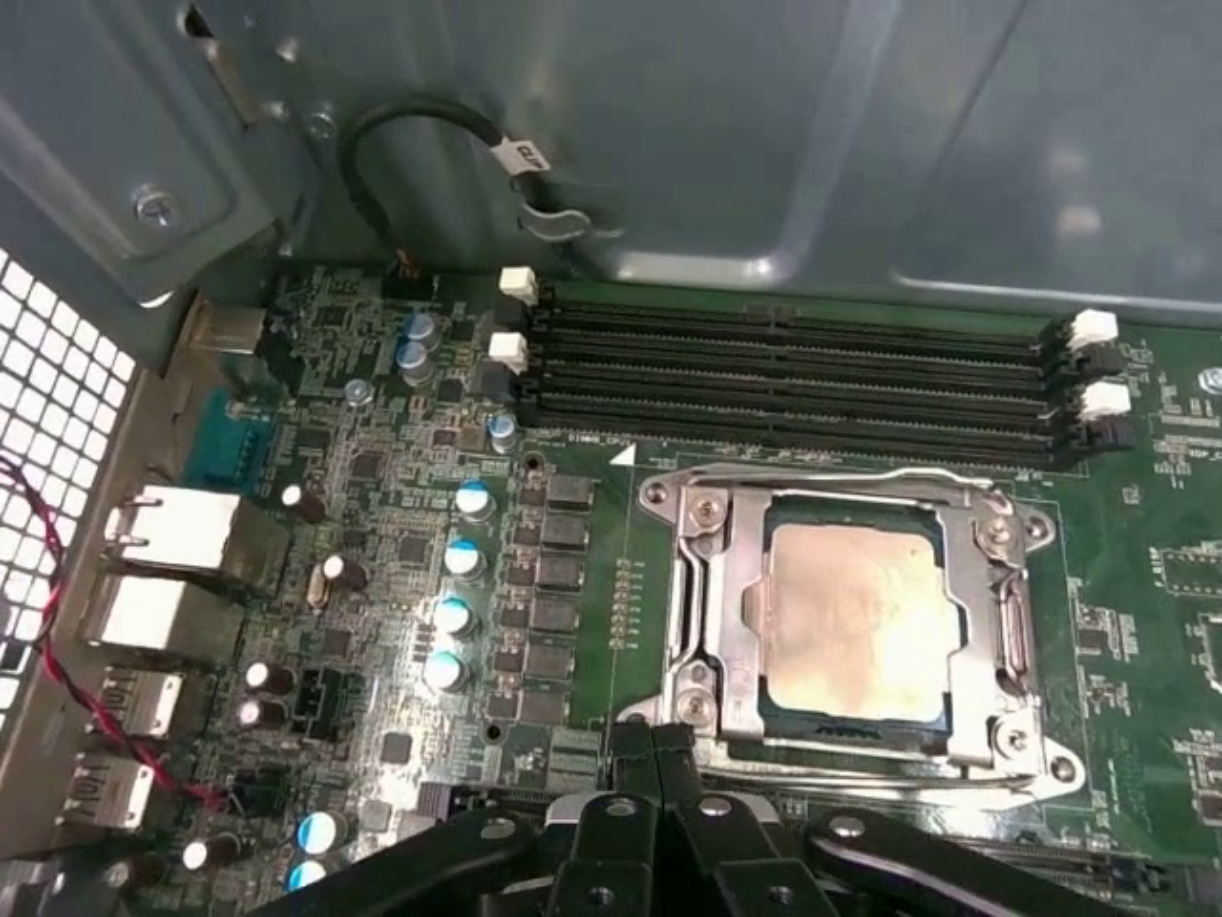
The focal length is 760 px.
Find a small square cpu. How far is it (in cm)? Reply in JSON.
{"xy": [854, 619], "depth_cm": 17.1}
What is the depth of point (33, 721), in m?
0.14
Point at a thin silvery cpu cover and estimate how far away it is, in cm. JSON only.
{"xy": [737, 623], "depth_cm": 17.3}
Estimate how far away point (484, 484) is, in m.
0.19
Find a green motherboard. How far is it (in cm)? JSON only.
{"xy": [575, 575], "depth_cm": 18.1}
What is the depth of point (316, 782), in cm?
16.8
